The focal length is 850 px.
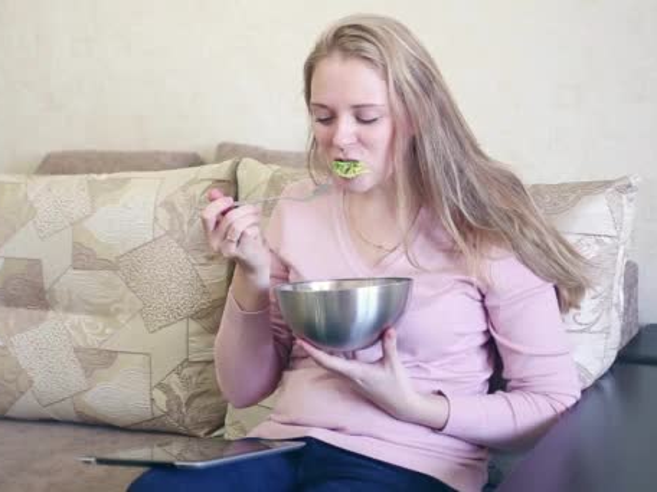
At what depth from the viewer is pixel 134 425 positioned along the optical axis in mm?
1664

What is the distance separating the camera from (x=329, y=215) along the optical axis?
1.30 meters

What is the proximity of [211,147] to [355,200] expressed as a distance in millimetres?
782

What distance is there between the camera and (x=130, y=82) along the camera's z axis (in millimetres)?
2084

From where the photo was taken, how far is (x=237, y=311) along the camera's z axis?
1240 millimetres

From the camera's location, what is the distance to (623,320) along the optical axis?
140cm

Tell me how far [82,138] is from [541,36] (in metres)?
1.18

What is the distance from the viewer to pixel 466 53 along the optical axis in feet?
5.59

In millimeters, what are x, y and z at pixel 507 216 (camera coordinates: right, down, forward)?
(251, -41, 1204)

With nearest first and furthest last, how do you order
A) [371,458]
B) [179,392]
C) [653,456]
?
[653,456]
[371,458]
[179,392]

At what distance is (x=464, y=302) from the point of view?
118 centimetres

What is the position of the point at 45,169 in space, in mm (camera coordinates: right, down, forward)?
(-691, -188, 2063)

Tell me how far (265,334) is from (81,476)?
0.48 metres

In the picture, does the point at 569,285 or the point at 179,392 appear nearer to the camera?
the point at 569,285

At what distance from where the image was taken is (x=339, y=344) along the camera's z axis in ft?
3.37

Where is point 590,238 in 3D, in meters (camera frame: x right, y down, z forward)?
(0.39, -0.01, 1.30)

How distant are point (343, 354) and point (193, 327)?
0.50 m

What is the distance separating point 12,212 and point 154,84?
0.49m

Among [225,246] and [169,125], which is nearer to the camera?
[225,246]

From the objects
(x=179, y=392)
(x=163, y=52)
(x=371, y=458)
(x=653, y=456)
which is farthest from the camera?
(x=163, y=52)

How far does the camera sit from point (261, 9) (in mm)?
1901

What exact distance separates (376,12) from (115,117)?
0.74 meters

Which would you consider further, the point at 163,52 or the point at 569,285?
the point at 163,52
